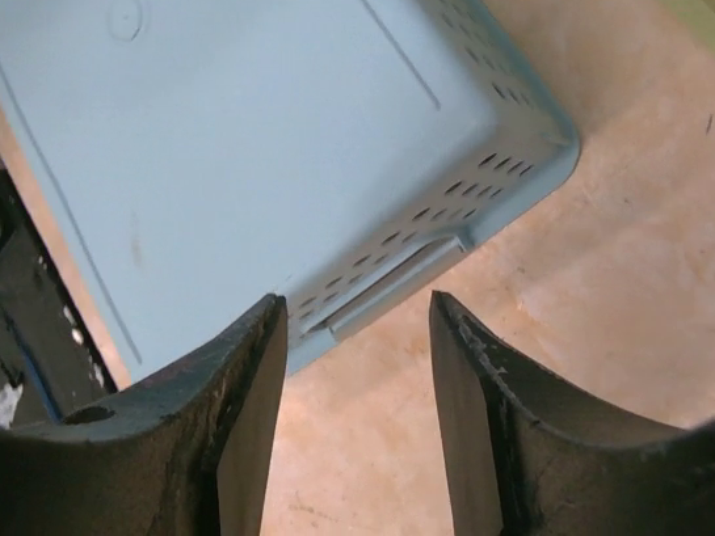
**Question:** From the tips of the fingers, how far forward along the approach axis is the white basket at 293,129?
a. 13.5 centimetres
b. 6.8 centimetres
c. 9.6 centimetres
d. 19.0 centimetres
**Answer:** b

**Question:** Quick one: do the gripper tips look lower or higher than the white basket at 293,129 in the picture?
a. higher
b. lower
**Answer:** b

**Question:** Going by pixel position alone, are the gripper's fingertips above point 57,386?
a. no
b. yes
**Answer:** b

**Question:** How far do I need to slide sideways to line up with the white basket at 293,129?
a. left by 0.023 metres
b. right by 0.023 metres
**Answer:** a

